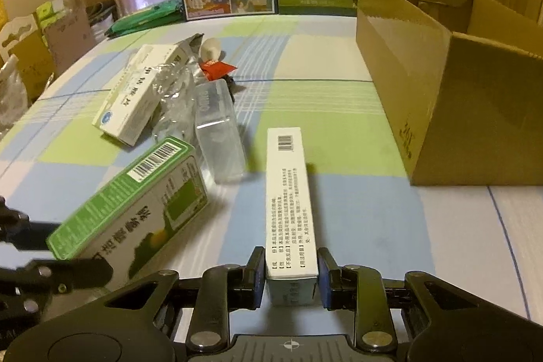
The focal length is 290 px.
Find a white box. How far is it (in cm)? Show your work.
Pixel: (290, 241)
Edge pixels: (266, 217), (312, 215)
Apparent size = √((312 − 266)² + (217 − 215)²) = 46 px
Physical size ≈ 2.4 cm
Depth = focal length × physical size ÷ apparent size = 290 × 2.4 ÷ 46 = 15.1 cm
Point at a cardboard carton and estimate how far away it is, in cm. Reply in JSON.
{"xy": [486, 99], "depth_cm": 16.4}
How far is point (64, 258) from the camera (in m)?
0.122
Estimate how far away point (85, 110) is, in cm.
35.5
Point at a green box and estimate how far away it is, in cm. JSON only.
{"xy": [131, 218], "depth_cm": 16.0}
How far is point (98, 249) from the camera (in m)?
0.141
